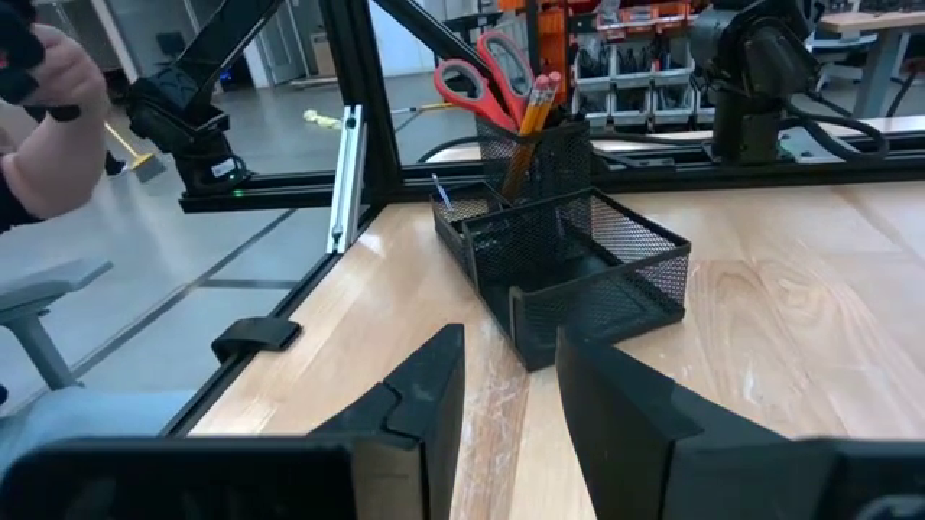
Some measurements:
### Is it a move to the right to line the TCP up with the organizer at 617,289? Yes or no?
yes

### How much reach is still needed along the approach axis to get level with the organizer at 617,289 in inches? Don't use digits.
six inches

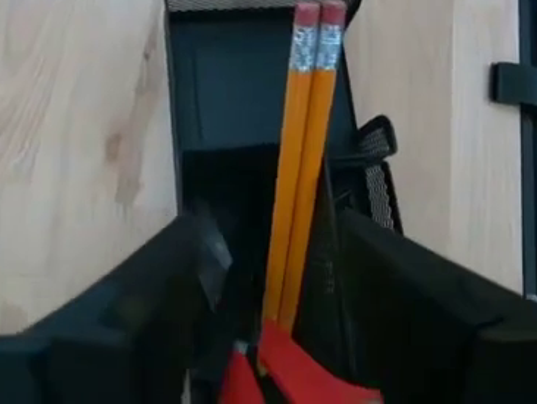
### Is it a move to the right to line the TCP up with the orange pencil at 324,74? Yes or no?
yes

